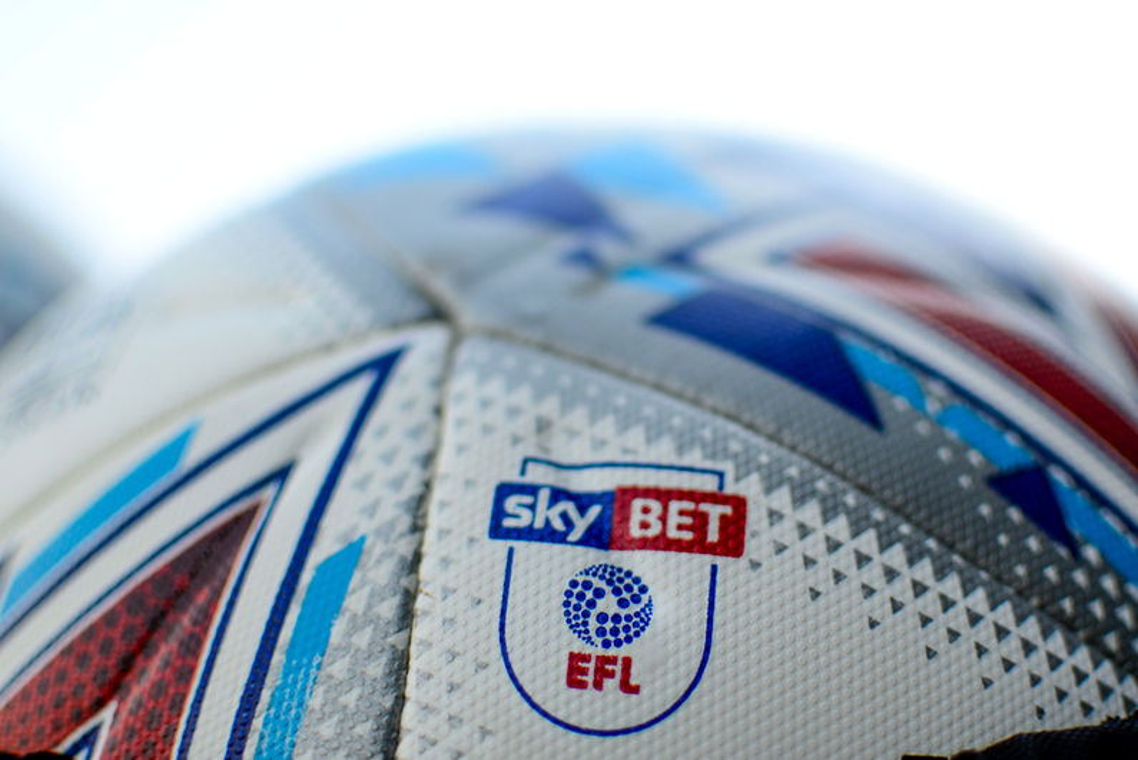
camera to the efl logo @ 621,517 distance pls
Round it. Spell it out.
eight inches
